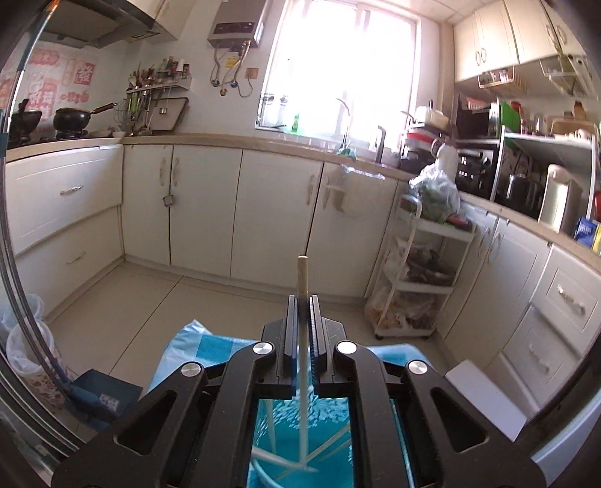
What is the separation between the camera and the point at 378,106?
137.6 centimetres

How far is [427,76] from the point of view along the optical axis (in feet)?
3.919

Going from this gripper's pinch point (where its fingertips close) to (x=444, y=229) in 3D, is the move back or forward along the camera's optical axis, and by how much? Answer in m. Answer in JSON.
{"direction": "forward", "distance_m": 0.679}

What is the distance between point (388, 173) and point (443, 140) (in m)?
0.470

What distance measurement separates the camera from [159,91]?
45.26 inches

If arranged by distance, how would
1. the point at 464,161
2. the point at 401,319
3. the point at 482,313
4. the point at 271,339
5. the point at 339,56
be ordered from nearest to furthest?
the point at 271,339
the point at 482,313
the point at 401,319
the point at 464,161
the point at 339,56

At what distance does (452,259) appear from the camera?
976mm

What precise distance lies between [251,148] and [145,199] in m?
0.643

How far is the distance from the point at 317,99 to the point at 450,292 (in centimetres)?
145.1

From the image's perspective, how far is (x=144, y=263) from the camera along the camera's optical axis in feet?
3.883

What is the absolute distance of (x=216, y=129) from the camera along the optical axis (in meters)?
1.378

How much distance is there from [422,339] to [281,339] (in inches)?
48.72

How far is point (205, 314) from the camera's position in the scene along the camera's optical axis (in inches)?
39.52

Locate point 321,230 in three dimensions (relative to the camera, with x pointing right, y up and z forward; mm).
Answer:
(107, 66, 1090)

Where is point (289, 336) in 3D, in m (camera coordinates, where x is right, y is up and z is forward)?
(-0.004, -0.037, 0.087)

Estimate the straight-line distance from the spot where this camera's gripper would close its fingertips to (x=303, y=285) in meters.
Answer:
0.011

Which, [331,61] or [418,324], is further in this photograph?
[331,61]

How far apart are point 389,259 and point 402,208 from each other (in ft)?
0.784

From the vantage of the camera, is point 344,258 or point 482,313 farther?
point 344,258

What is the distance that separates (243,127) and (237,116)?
0.314 feet

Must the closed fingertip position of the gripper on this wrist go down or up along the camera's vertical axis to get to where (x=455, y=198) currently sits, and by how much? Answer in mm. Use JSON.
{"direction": "up", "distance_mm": 220}

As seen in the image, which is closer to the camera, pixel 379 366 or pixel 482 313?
pixel 379 366

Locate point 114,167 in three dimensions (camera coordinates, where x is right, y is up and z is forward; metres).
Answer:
(-0.972, 0.405, 0.876)

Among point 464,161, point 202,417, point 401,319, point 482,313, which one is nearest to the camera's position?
point 202,417

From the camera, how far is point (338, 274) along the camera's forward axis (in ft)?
3.872

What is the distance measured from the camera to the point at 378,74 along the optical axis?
4.222ft

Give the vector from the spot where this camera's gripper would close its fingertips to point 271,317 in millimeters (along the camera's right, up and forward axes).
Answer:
(-134, -323, 958)
